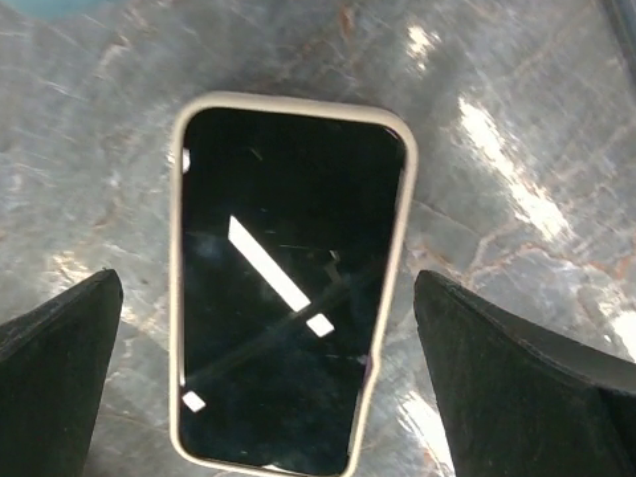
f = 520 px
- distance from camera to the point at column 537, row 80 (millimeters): 156
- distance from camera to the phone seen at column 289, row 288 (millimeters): 178
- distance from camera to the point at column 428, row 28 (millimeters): 151
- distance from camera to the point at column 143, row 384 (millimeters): 214
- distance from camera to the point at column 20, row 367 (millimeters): 88
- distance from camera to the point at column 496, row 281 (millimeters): 184
